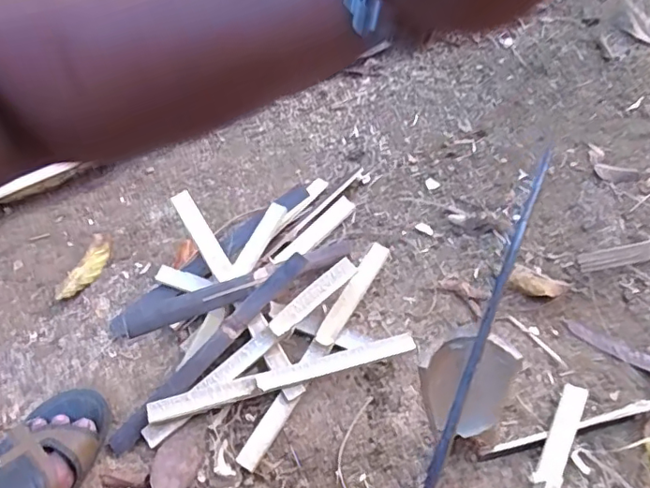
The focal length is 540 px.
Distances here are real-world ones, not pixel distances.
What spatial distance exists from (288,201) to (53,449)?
415mm

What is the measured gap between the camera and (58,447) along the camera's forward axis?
582 mm

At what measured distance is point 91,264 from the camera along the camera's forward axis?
75.4 centimetres

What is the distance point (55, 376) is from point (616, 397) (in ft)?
2.237

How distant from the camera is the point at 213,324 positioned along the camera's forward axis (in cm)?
67.8

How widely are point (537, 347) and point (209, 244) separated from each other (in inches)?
17.40

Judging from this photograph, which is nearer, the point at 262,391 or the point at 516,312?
the point at 262,391

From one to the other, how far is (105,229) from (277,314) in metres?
0.327

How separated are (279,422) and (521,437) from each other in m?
0.275

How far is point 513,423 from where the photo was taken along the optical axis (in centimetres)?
63.2

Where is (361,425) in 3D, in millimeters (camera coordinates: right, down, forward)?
(42, 211, 631)

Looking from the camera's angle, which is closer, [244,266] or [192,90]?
[192,90]

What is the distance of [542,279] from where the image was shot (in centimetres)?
73.3

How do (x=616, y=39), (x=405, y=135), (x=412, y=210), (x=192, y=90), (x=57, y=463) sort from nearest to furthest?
(x=192, y=90), (x=57, y=463), (x=412, y=210), (x=405, y=135), (x=616, y=39)

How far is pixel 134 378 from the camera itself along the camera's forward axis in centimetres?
67.5

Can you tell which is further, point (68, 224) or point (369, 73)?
point (369, 73)

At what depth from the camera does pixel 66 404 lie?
635 mm

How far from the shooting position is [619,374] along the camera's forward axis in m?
0.660

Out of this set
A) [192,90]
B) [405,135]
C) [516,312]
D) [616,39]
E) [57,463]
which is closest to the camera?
[192,90]

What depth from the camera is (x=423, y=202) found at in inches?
32.27

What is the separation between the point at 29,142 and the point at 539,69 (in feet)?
3.103

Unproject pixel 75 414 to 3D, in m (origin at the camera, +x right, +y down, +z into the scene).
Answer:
(-0.297, 0.203, 0.628)

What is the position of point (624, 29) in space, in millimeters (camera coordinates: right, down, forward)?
(564, -406, 1029)
